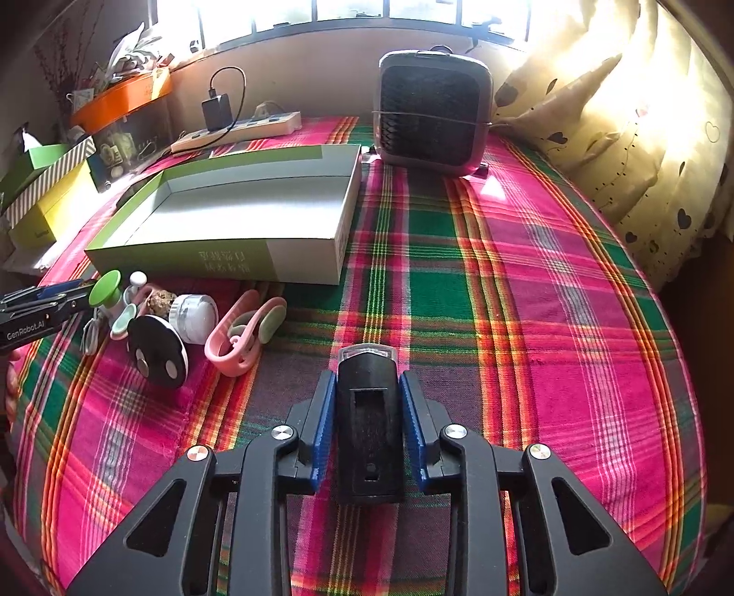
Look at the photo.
(1) Check whether the distance from the camera to the black bike light at x=369, y=430 is below 20 cm. Reply YES or NO.
Solution: YES
(2) distance from camera to the black disc at x=159, y=350?
Solution: Maybe 11.5 cm.
(3) Work out how far the white jar at x=193, y=317 is from the camera's viewpoint.
Solution: Roughly 12.5 cm.
(4) distance from camera to the small grey fan at x=434, y=114?
Solution: The depth is 21.4 cm.
